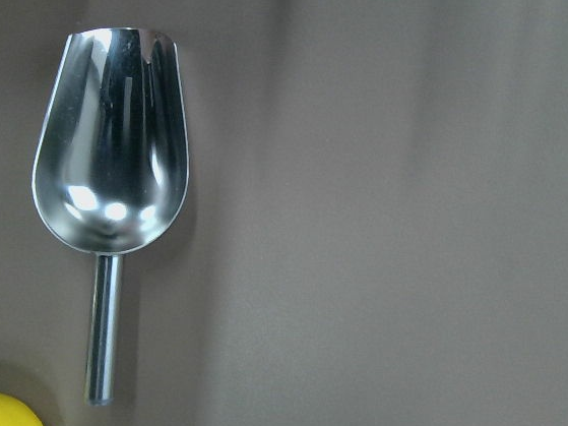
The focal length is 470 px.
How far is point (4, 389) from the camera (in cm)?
35.9
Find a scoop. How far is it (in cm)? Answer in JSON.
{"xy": [111, 161], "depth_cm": 29.6}
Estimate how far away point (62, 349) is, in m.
0.351
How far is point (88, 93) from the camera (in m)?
0.296
